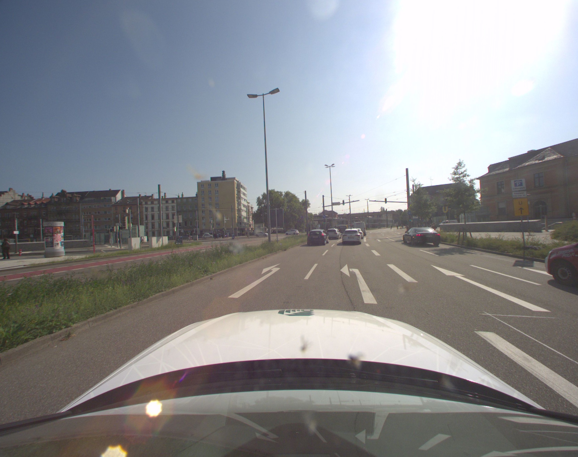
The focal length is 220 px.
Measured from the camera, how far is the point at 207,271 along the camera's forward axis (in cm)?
752

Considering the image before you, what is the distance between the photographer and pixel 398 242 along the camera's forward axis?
70.1 ft

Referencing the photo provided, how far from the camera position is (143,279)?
5115 mm

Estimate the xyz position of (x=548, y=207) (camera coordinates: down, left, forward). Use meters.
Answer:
(-3.24, -42.84, 36.28)

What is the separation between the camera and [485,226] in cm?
2997

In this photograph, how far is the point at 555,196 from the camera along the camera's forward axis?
3544 centimetres

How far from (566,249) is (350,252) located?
862 centimetres

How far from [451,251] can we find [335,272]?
30.8 ft

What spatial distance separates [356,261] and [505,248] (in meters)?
8.16

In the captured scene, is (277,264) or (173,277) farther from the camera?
(277,264)

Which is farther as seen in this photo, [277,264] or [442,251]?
[442,251]

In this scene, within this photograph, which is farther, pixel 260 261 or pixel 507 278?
pixel 260 261

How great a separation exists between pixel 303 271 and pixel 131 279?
5.07 m

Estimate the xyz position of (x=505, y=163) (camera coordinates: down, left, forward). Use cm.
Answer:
(-1290, -4381, 4452)

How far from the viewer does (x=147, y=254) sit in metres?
17.7

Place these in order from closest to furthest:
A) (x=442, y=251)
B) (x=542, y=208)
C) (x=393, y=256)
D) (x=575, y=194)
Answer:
(x=393, y=256) < (x=442, y=251) < (x=575, y=194) < (x=542, y=208)

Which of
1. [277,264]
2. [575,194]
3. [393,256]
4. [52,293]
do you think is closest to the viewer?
[52,293]

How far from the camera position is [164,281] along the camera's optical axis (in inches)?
216

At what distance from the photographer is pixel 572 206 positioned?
34.1 metres

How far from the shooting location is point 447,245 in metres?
16.5

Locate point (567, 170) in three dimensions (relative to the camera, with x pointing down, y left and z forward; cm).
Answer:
(-890, -4372, 3446)

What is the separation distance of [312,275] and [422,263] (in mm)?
4968

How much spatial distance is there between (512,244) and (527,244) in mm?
528
